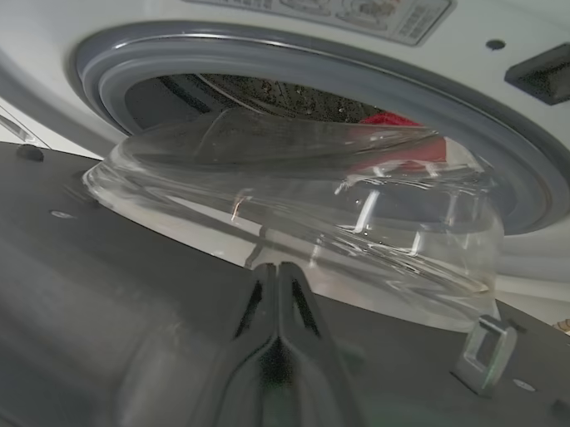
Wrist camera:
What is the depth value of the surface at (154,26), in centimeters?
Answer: Approximately 14.0 cm
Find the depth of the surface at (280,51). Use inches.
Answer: Approximately 5.3 in
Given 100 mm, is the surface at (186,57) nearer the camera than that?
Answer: Nope
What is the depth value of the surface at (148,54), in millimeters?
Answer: Approximately 160 mm
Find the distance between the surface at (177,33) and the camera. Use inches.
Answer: Approximately 5.5 in
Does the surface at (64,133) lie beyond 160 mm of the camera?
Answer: Yep
